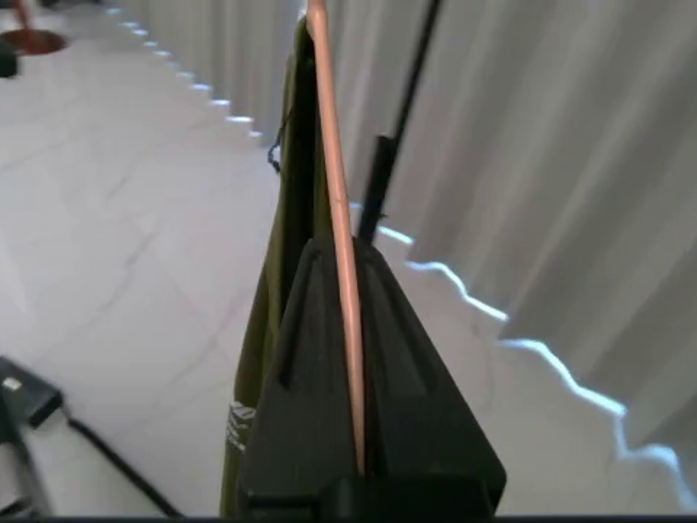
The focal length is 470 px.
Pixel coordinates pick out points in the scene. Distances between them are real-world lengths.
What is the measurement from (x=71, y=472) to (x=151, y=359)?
33.0cm

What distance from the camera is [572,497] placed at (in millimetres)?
1174

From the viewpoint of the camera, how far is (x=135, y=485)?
0.98m

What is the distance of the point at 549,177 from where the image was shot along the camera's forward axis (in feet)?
4.24

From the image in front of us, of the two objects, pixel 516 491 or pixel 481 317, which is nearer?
pixel 516 491

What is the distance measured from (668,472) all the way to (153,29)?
3.06 m

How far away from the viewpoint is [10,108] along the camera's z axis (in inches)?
78.61

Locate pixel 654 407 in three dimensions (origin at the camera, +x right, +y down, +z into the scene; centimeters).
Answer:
(76.1, 36.6, 124.7)

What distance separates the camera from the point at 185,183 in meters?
1.80

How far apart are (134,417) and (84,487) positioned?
181 mm

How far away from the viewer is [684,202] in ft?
3.56

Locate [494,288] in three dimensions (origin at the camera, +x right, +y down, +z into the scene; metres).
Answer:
(0.462, 0.085, 1.560)

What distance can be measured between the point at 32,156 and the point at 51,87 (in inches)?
25.07

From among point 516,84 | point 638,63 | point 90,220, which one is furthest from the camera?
point 90,220

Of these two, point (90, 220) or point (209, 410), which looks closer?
point (209, 410)

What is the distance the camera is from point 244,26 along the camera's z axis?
2042 mm

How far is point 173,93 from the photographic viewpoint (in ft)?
7.61

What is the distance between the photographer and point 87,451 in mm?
1009

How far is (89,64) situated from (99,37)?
1.409 feet

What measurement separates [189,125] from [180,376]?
1346mm

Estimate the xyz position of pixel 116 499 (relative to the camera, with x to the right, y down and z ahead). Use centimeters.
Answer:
(-49.4, 50.8, 94.9)

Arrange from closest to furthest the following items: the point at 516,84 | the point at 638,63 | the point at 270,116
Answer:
the point at 638,63 < the point at 516,84 < the point at 270,116

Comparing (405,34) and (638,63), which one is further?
(405,34)
